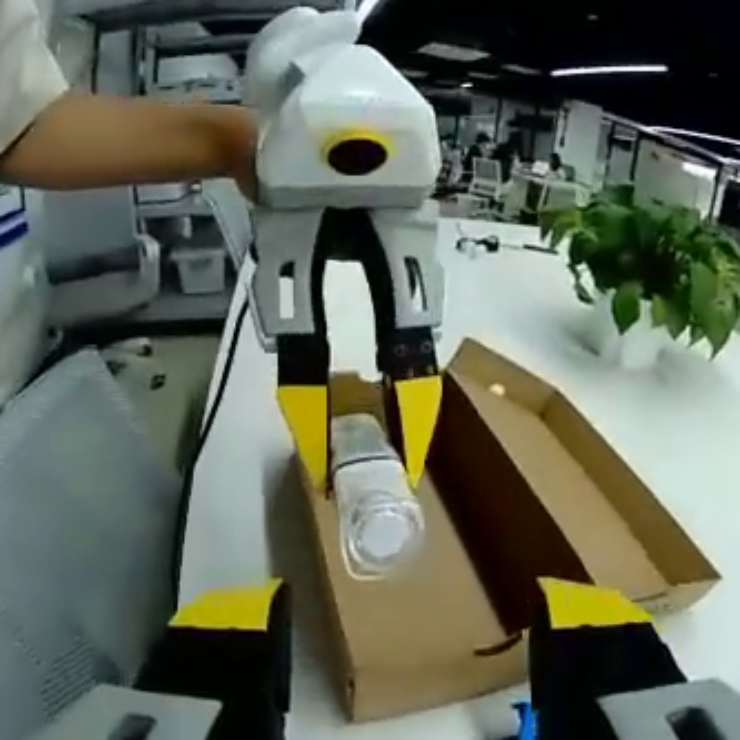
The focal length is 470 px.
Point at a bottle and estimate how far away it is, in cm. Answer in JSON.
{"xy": [378, 505], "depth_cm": 14.4}
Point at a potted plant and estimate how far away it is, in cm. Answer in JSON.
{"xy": [656, 267], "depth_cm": 60.7}
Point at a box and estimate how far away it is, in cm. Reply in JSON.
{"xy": [418, 661], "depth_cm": 20.2}
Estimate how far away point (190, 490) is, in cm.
41.4
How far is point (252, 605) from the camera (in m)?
0.089
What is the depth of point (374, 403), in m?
0.460
